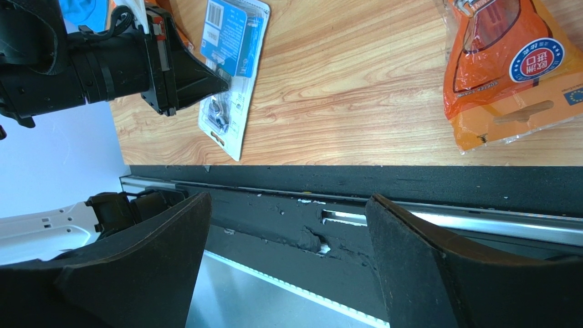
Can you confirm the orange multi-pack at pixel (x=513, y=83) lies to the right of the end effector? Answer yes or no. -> yes
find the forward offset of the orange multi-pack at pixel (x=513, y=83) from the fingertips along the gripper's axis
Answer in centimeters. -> Estimated 5.6 cm.
